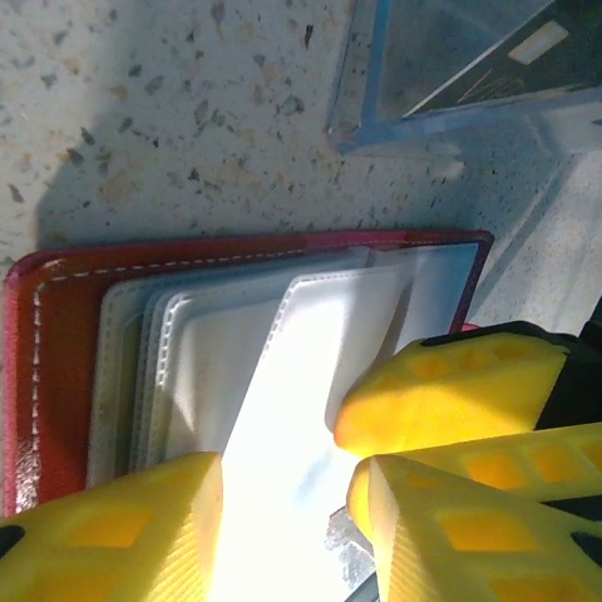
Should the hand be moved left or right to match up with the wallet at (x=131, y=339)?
left
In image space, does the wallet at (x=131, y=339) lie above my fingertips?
yes
